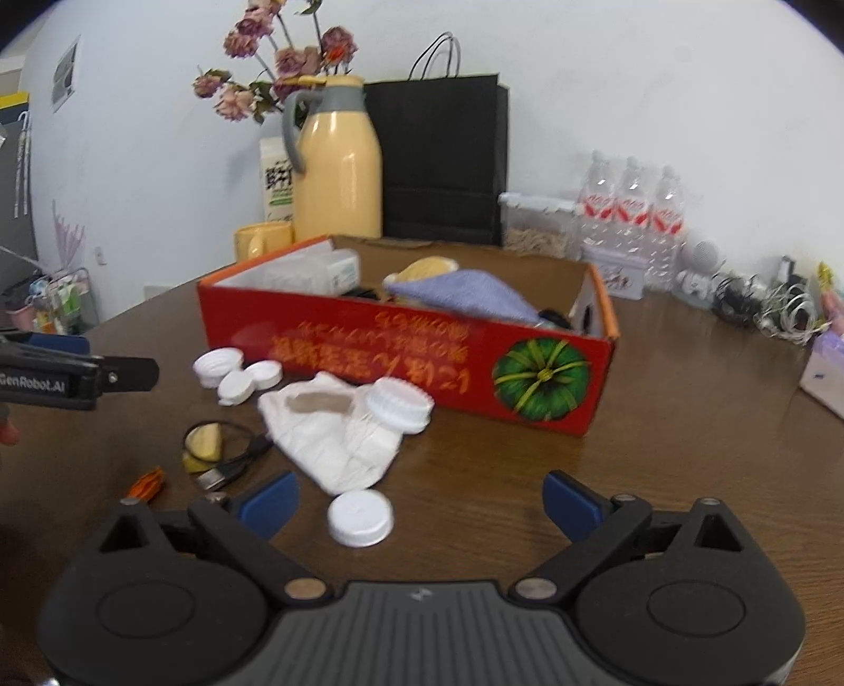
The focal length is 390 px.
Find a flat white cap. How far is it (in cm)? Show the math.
Position in the image: (360, 517)
Edges: (327, 521), (394, 516)
Size in the image = sqrt((394 - 327)**2 + (521 - 516)**2) = 67 px
True size ~ 3.1 cm
Distance from the camera = focal length * true size / size in the image = 390 * 3.1 / 67 = 18.0 cm
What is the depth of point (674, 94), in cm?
43.3
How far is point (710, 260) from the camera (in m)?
0.503
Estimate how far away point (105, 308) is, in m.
1.308
